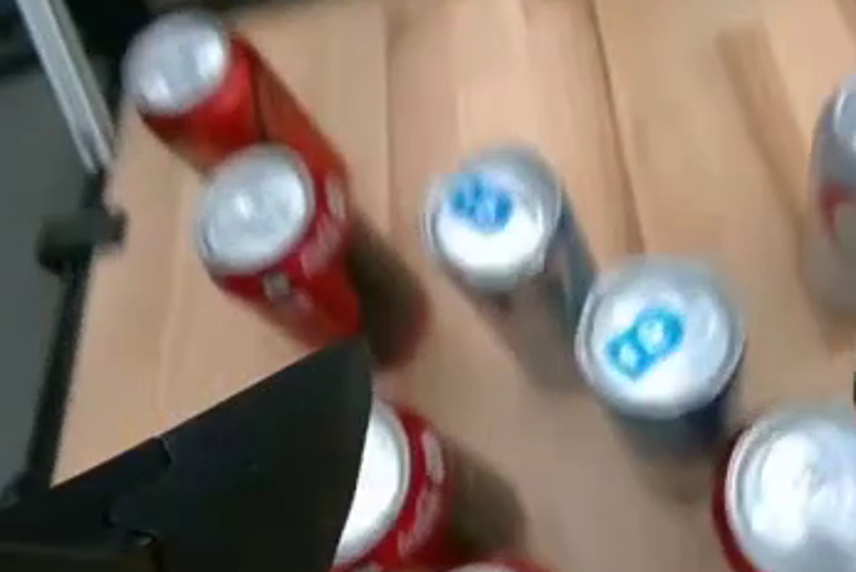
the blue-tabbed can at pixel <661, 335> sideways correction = 2.4 cm right
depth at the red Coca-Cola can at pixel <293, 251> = 31.4 cm
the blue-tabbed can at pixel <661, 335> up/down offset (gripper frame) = 6.1 cm down
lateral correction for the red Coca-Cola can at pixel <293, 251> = left
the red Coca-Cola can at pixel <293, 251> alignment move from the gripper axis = 11.0 cm left / 6.4 cm down
